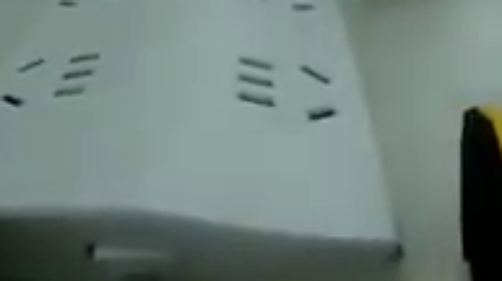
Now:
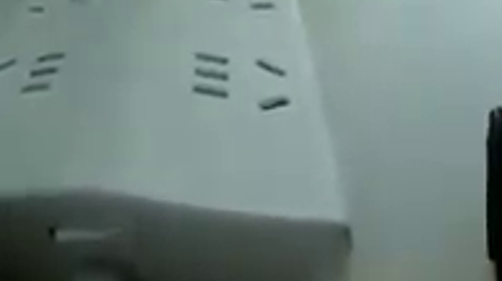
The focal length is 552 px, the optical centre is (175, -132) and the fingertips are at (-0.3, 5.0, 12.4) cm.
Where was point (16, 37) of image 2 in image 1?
[46, 34]
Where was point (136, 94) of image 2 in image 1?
[176, 101]
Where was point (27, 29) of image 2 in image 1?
[57, 26]
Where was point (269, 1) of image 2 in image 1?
[309, 2]
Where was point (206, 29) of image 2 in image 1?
[248, 32]
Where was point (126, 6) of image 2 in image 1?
[162, 4]
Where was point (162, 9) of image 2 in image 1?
[201, 8]
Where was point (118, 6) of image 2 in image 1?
[154, 4]
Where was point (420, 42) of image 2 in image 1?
[457, 48]
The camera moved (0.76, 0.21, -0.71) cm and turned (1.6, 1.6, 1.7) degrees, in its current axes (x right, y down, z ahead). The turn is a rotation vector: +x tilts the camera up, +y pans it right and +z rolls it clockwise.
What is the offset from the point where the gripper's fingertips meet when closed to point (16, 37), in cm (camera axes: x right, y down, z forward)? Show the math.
Match in image 1: (46, 34)
Lens distortion: too large to triangulate
Depth by eye ~ 13.6 cm
Right of the camera ~ -4.2 cm
Down from the camera ~ 4.5 cm
From the fingertips = (right, down, depth) - fingertips = (-4.2, 4.5, 13.6) - (-0.3, 5.0, 12.4) = (-3.9, -0.5, 1.2) cm
Is that point where the fingertips would close? maybe
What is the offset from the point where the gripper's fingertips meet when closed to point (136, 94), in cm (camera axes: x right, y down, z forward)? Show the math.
Match in image 1: (176, 101)
Lens distortion: too large to triangulate
Depth by eye ~ 10.6 cm
Right of the camera ~ -0.8 cm
Down from the camera ~ 4.6 cm
From the fingertips = (right, down, depth) - fingertips = (-0.8, 4.6, 10.6) - (-0.3, 5.0, 12.4) = (-0.5, -0.4, -1.8) cm
Is that point where the fingertips would close? yes
